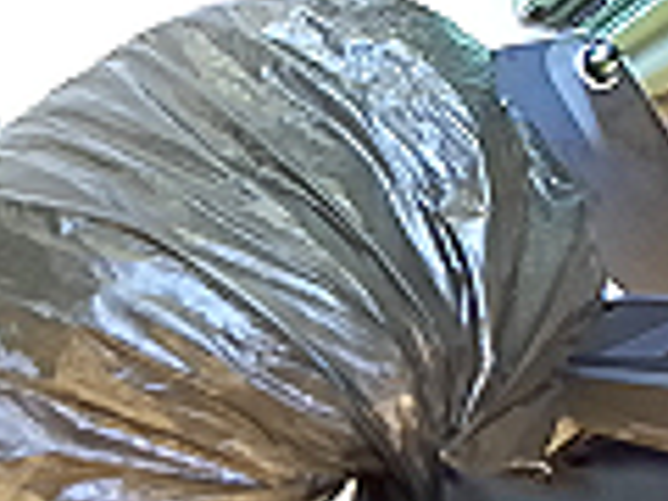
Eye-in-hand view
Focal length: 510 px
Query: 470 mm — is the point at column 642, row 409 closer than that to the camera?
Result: Yes
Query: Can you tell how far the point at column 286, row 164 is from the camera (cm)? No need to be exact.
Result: About 14 cm
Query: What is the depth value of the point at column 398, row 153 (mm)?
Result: About 157 mm
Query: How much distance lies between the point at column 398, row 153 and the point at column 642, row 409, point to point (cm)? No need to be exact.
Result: About 17 cm
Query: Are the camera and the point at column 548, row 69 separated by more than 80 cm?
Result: No
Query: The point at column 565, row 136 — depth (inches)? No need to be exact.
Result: About 22 in
